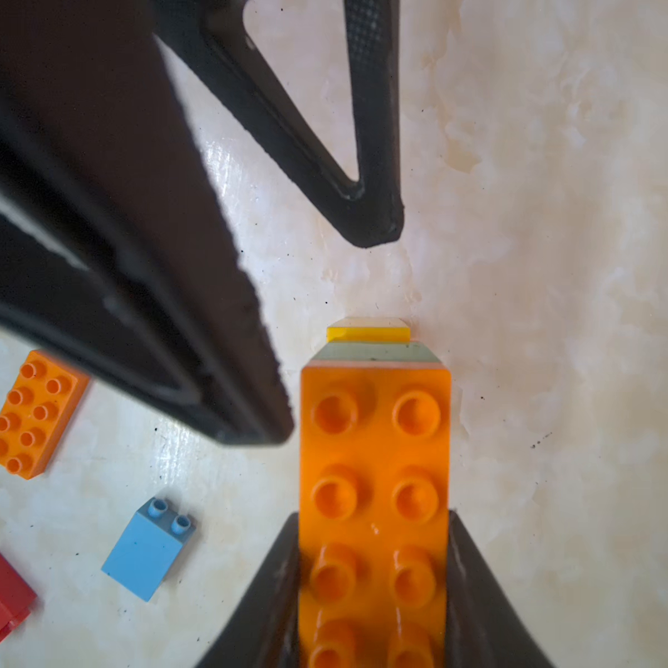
[request] What gripper opening do I need for the light blue brick near (155, 536)?
Options: 0.032 metres | 0.054 metres | 0.019 metres | 0.012 metres
[reply] 0.032 metres
[request] How much distance separates the camera from the light blue brick near (155, 536)?
Options: 0.405 metres | 0.210 metres
[reply] 0.210 metres
[request] Tell me the distance between the camera and the top orange brick near (48, 388).
Options: 0.115 metres | 0.210 metres
[reply] 0.210 metres
